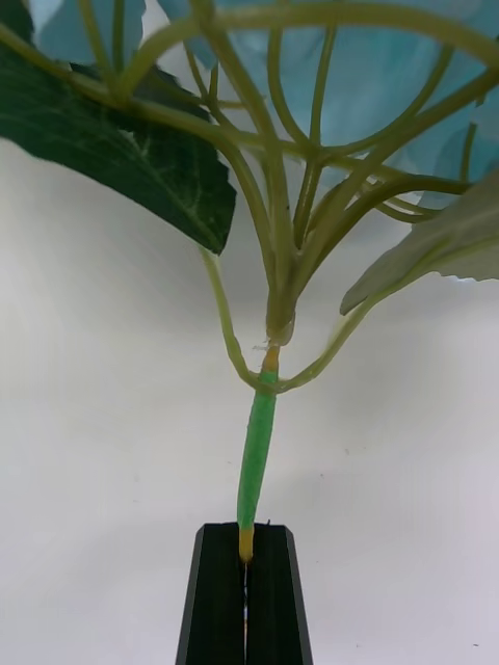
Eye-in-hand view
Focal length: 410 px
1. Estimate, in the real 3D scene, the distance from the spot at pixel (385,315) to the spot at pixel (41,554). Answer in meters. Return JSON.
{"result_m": 0.155}
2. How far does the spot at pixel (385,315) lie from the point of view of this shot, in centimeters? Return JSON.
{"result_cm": 13.8}
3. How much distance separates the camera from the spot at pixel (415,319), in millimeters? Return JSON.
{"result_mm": 139}
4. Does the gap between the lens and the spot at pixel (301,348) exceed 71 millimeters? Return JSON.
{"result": true}
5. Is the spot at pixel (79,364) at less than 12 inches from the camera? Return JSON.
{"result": true}
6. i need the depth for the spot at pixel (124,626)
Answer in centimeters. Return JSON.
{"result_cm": 16.4}
